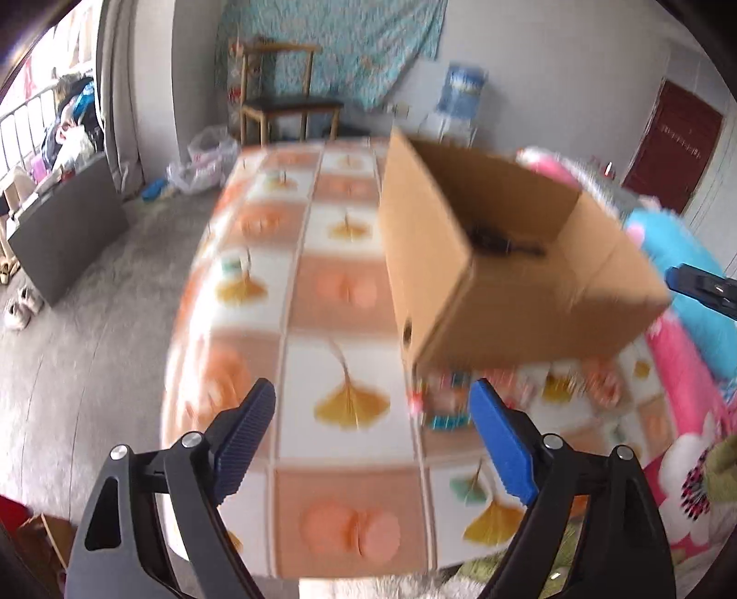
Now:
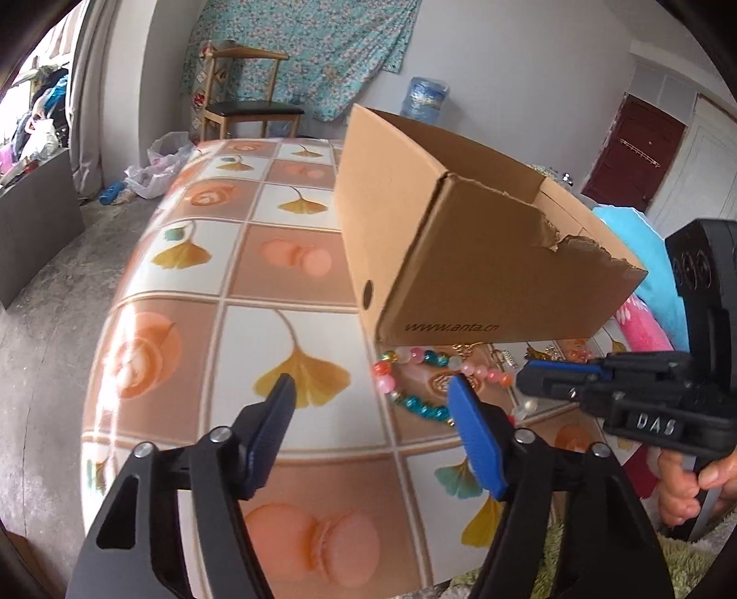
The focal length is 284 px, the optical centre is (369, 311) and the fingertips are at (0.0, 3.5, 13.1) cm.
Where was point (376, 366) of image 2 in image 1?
[411, 394]
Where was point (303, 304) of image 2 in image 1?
[353, 336]
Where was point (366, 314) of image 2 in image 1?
[406, 350]
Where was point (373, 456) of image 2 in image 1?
[404, 468]
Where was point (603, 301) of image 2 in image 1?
[625, 330]
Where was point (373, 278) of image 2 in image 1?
[412, 322]
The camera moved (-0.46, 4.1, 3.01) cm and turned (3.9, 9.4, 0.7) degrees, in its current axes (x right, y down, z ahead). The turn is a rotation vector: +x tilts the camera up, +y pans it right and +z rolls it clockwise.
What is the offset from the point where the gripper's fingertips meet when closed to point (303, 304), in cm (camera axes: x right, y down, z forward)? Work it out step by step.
In image 1: (353, 336)
Lens distortion: small
Without the rotation = (353, 336) rotated by (-3.9, -9.4, -0.7) degrees = (305, 357)
Disparity in y = 357 - 304 = 53 px
Pixels from centre = 357 - 311 = 46 px
Depth = (focal length · move down - pixels from centre · move ahead) / disparity = (284 · 4.1 - 46 · 3.01) / 53 = (1164.4 - 138.46) / 53 = 1025.94 / 53 = 19.4 cm
Right of the camera = (x - centre x) · depth / focal length = (303 - 369) · 19.4 / 284 = -4.5 cm
Down from the camera = (y - centre y) · depth / focal length = (304 - 311) · 19.4 / 284 = -0.5 cm
From the fingertips = (right, down, depth) - fingertips = (-4.5, -0.5, 19.4) - (0.0, 3.5, 13.1) = (-4.5, -4.0, 6.3) cm
Between the fingers? no
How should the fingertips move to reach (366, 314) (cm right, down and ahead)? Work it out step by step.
In image 1: (406, 350)
Lens distortion: small
Without the rotation = (406, 350) rotated by (-3.9, -9.4, -0.7) degrees = (360, 369)
Disparity in y = 369 - 314 = 55 px
Pixels from centre = 369 - 311 = 58 px
Depth = (focal length · move down - pixels from centre · move ahead) / disparity = (284 · 4.1 - 58 · 3.01) / 55 = (1164.4 - 174.58) / 55 = 989.82 / 55 = 18.0 cm
Right of the camera = (x - centre x) · depth / focal length = (366 - 369) · 18.0 / 284 = -0.2 cm
Down from the camera = (y - centre y) · depth / focal length = (314 - 311) · 18.0 / 284 = 0.2 cm
From the fingertips = (right, down, depth) - fingertips = (-0.2, 0.2, 18.0) - (0.0, 3.5, 13.1) = (-0.2, -3.3, 4.9) cm
Between the fingers? no
